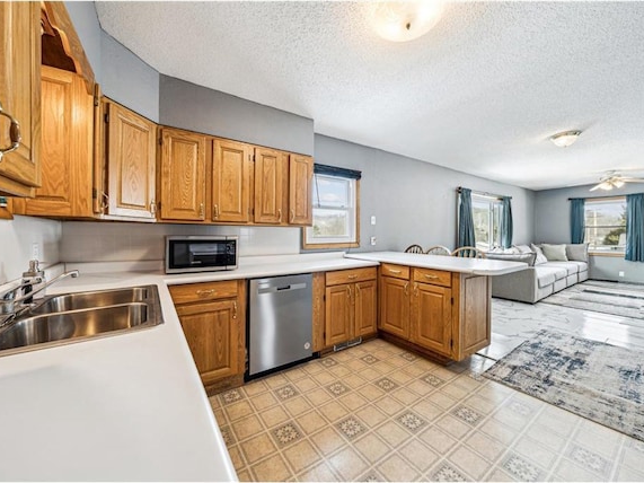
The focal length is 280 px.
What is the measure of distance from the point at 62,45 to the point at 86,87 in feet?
0.87

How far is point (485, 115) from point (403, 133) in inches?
34.8

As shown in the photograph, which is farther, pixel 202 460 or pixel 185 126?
pixel 185 126

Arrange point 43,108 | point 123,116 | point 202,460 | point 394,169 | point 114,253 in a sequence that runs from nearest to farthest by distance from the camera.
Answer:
point 202,460 < point 43,108 < point 123,116 < point 114,253 < point 394,169

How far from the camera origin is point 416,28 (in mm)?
1587

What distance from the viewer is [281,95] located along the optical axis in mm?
2540

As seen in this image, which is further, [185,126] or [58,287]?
[185,126]

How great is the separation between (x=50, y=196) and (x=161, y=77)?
4.20ft

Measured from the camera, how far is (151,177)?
2.05m

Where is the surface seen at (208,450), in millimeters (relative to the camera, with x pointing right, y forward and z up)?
(-177, 438, -326)

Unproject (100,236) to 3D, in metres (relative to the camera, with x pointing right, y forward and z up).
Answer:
(-1.72, 2.19, 0.04)

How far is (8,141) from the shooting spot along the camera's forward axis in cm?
58

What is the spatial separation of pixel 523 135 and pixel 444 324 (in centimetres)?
270

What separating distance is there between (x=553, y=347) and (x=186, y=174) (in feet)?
12.8

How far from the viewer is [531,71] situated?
7.05 ft

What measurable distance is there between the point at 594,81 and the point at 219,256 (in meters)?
3.35

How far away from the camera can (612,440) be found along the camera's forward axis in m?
1.66

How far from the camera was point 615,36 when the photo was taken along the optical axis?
1.76 metres

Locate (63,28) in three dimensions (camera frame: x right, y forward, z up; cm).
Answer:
(-109, 119, 90)

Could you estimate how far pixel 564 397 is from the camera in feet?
6.80

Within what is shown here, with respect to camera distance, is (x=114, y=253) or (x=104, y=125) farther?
(x=114, y=253)

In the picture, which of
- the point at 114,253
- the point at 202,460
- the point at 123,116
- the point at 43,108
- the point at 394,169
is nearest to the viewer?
the point at 202,460

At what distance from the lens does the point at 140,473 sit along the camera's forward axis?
39 cm
